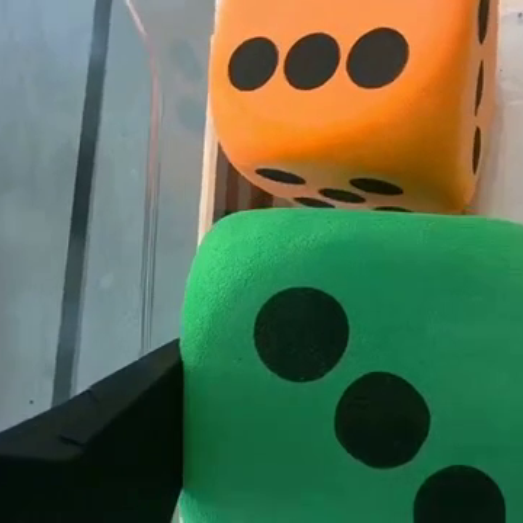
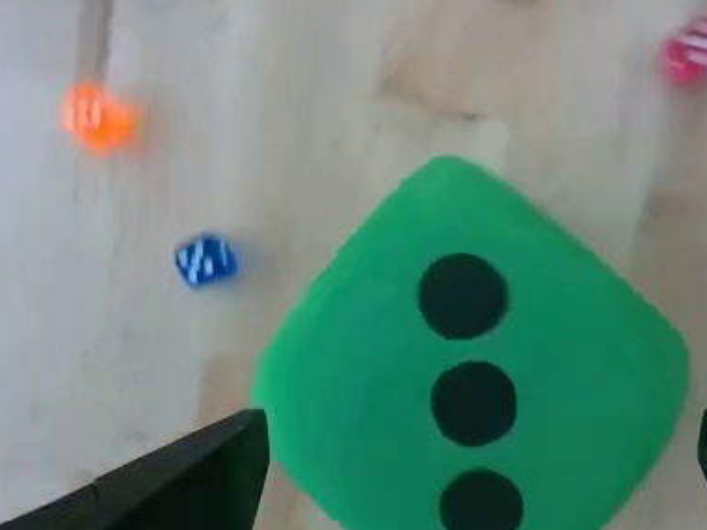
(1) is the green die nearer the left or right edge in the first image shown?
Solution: right
